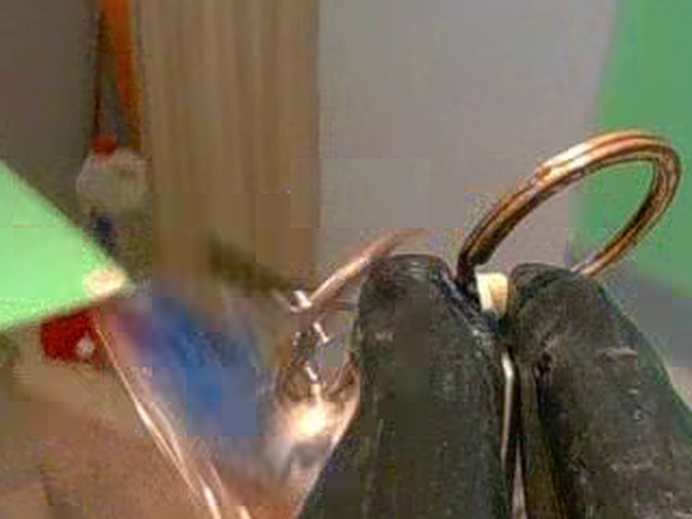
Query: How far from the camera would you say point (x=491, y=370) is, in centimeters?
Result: The camera is 7.8 centimeters from point (x=491, y=370).
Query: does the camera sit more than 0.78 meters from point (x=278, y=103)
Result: Yep.
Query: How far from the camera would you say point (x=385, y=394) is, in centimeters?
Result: Maybe 7.2 centimeters.
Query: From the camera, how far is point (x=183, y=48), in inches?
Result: 43.9 inches from the camera.
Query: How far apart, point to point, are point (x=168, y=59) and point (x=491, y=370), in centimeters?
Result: It comes to 112.7 centimeters.
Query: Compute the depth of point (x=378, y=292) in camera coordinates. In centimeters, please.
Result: Roughly 9.0 centimeters from the viewpoint.
